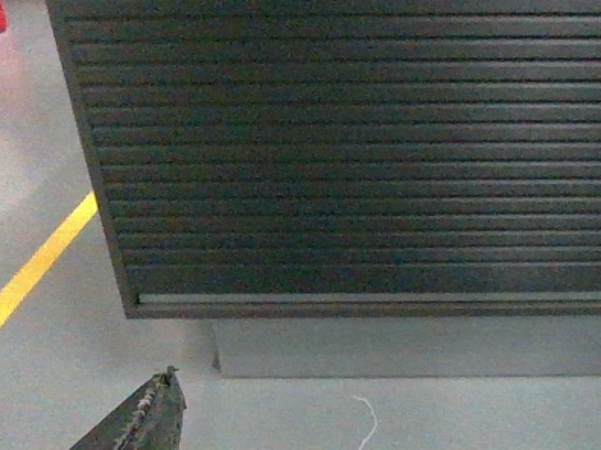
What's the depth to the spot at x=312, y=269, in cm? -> 77.2 cm
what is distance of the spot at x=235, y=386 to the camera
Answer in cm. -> 100.6 cm
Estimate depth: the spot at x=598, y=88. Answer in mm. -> 617 mm
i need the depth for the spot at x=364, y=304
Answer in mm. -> 775 mm
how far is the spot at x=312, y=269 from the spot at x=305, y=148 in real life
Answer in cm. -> 16.6 cm
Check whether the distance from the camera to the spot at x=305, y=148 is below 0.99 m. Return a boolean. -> true
